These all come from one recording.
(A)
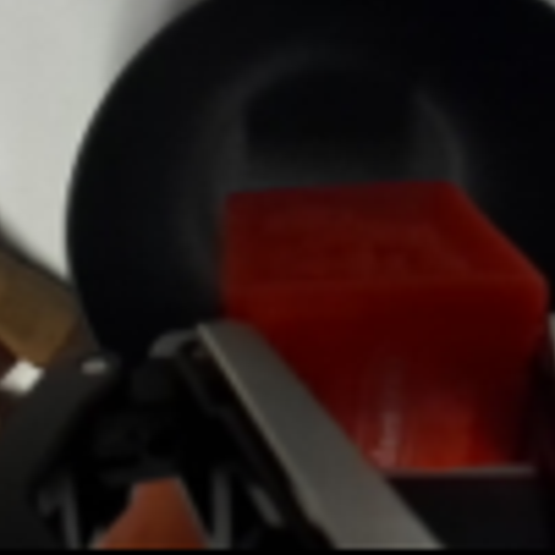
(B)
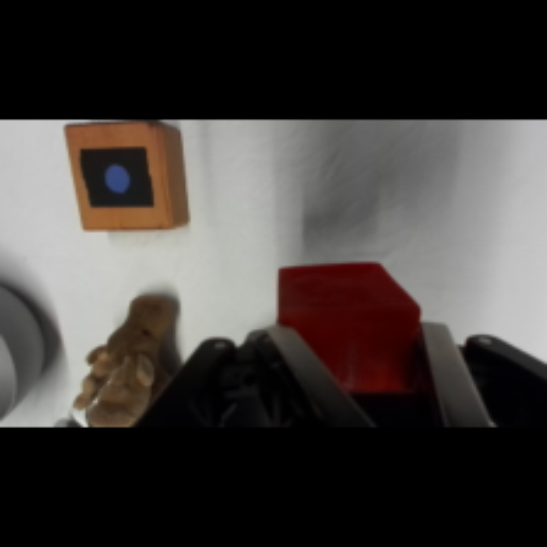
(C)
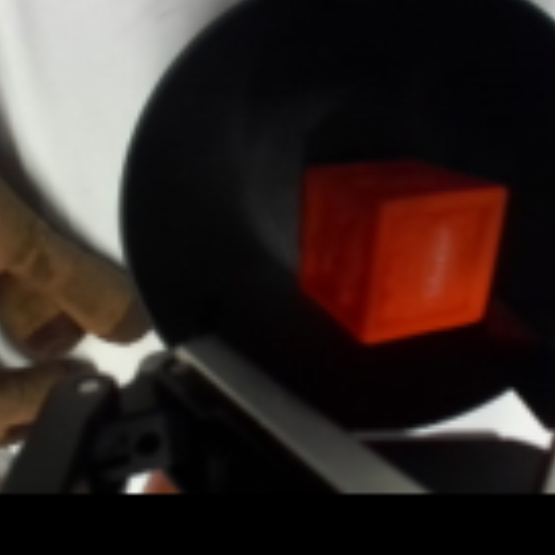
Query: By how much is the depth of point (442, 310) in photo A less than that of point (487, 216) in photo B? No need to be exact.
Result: 133 mm
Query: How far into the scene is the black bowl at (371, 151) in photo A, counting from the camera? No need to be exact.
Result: roughly 239 mm
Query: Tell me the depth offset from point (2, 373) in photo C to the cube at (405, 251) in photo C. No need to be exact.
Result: roughly -48 mm
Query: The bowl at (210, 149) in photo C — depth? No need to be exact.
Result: roughly 197 mm
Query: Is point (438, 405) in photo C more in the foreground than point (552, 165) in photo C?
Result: nope
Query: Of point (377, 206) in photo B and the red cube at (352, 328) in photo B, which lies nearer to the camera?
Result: the red cube at (352, 328) in photo B
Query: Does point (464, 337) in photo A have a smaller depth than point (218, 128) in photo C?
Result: yep
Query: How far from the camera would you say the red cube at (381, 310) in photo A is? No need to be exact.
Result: roughly 119 mm
